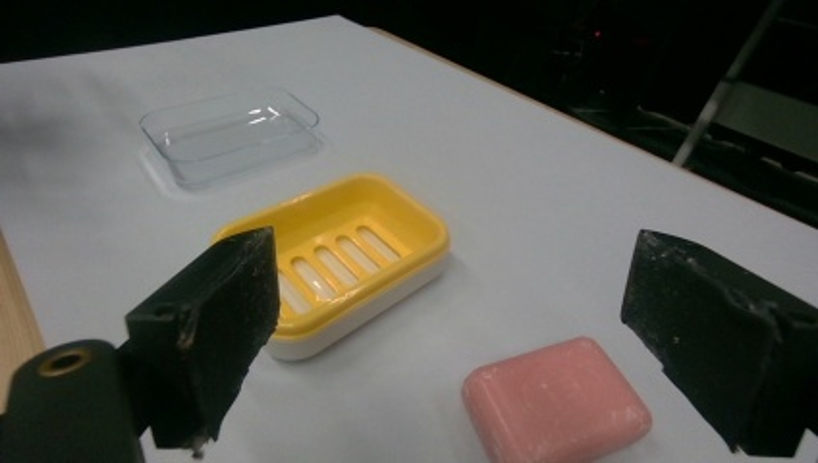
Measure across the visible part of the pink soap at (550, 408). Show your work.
Real size: about 7.9 cm
Edge pixels: (477, 431), (630, 385)
Size in pixels = sqrt((630 - 477)^2 + (431 - 385)^2) = 160 px
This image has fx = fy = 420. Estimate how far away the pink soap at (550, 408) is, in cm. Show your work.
Distance from the camera = focal length * real size / size in pixels = 420 * 7.9 / 160 = 20.7 cm
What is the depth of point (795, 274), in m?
0.320
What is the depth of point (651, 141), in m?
1.609
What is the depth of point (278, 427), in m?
0.203
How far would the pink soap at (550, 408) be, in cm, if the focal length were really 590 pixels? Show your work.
Distance from the camera = focal length * real size / size in pixels = 590 * 7.9 / 160 = 29.1 cm
